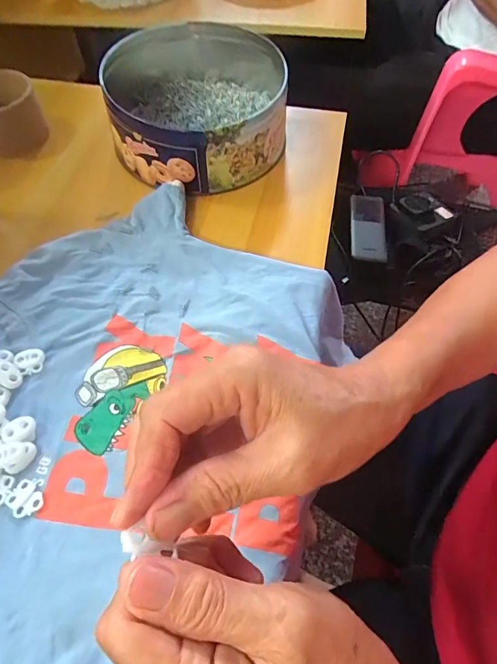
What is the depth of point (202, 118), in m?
0.412
